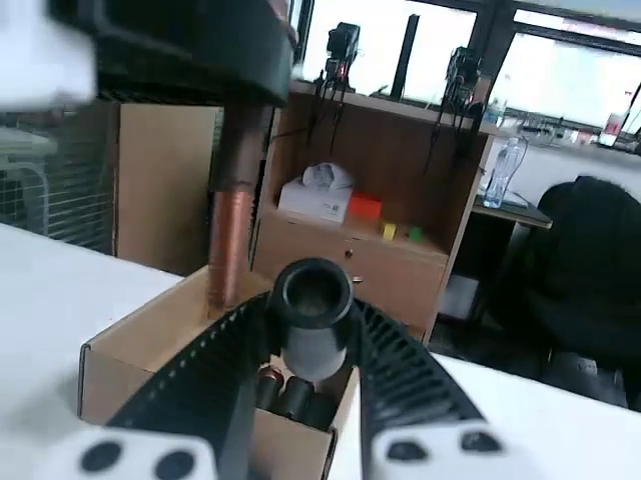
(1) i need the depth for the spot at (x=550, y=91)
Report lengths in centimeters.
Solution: approximately 226.3 centimeters
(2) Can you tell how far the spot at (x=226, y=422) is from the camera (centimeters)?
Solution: approximately 8.5 centimeters
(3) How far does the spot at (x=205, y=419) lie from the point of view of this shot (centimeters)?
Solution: approximately 8.5 centimeters
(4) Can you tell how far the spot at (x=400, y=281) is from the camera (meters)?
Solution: approximately 1.319 meters
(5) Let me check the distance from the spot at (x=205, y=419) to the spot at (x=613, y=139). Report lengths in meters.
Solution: approximately 2.639 meters
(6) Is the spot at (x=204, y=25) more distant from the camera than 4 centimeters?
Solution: yes
